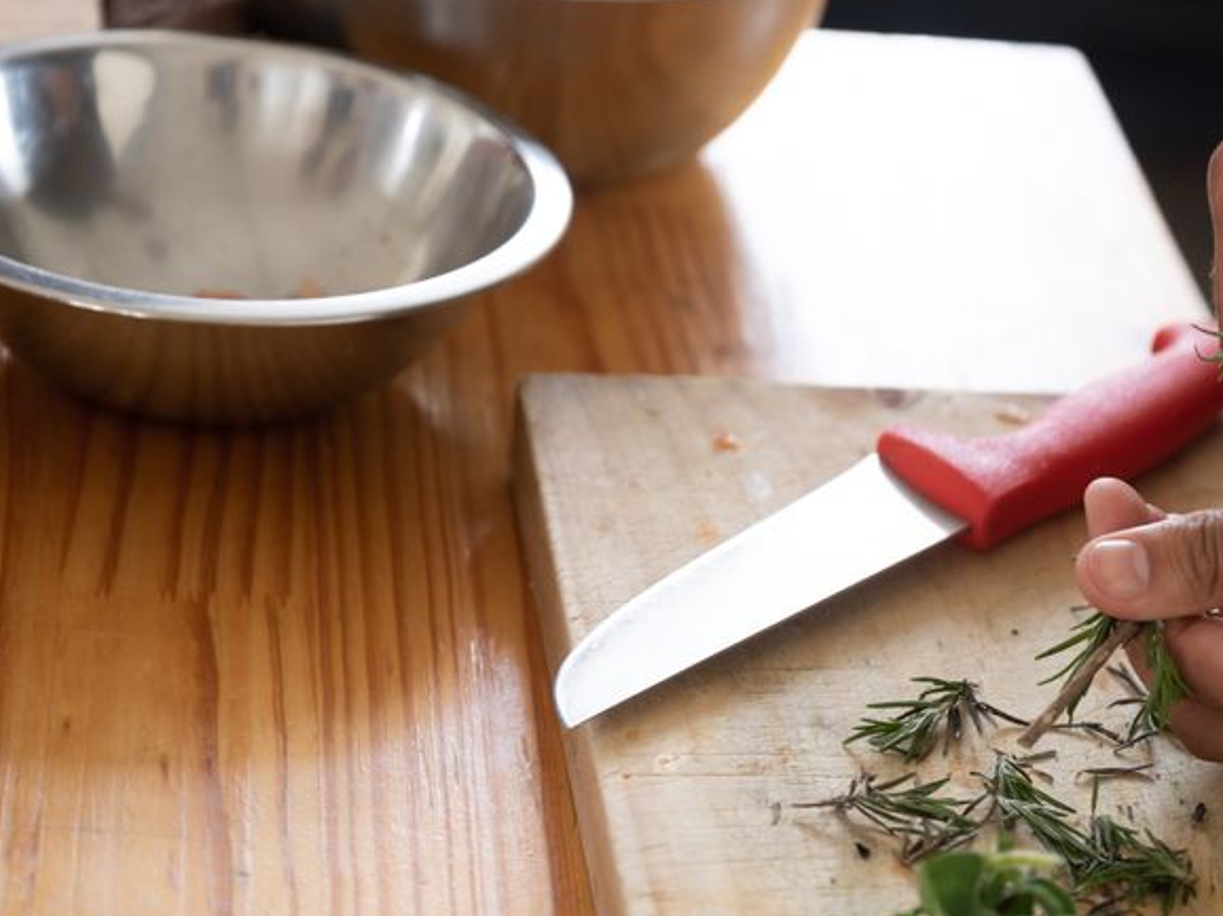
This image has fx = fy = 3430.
* **the knife - width:** 1.3 in
